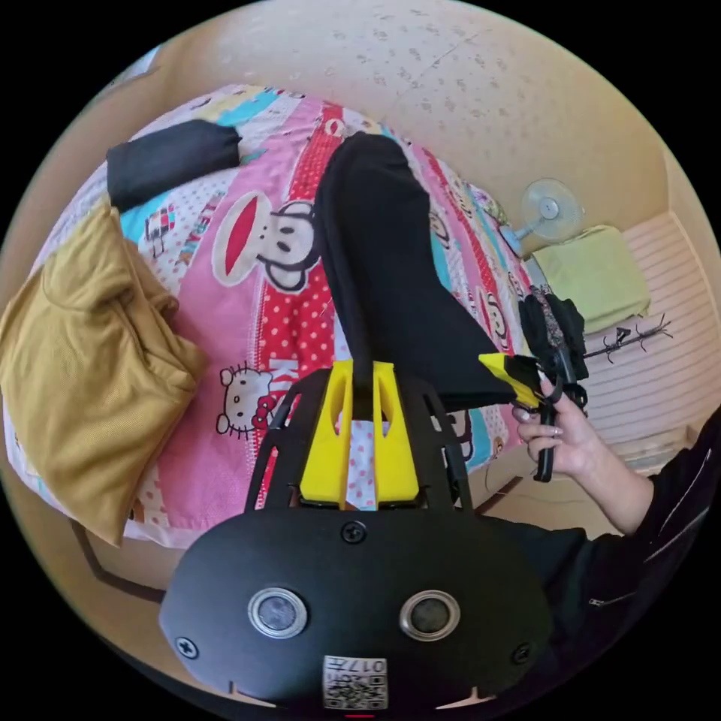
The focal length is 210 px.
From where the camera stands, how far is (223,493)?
0.164 meters

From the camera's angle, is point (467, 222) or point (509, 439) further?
point (467, 222)

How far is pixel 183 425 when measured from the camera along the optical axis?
6.33 inches

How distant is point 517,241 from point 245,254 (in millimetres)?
1521

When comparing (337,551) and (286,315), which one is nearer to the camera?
(337,551)

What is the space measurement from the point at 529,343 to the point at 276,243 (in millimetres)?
872

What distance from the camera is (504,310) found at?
2.038 feet

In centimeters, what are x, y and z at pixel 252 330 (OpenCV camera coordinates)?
(-12.9, -4.4, 22.6)

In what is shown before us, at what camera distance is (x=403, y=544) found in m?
0.043

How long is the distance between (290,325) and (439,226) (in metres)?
0.550

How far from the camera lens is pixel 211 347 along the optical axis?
199 mm

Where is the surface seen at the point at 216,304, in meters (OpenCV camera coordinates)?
(-0.172, -0.075, 0.208)

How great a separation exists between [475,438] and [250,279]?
17.31 inches

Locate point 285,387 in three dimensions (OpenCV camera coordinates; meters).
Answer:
(-0.086, 0.021, 0.229)

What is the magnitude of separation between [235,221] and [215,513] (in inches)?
14.68

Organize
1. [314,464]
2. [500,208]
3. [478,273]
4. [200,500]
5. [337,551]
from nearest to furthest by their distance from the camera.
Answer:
[337,551], [314,464], [200,500], [478,273], [500,208]

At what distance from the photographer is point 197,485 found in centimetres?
15.3

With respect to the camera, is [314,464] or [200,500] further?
[200,500]

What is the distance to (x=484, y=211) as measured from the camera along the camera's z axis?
3.085 feet

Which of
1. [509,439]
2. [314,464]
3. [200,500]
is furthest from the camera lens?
[509,439]

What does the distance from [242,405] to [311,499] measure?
0.584ft

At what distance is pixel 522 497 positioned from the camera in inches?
45.76

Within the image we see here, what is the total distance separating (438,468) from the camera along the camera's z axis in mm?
69
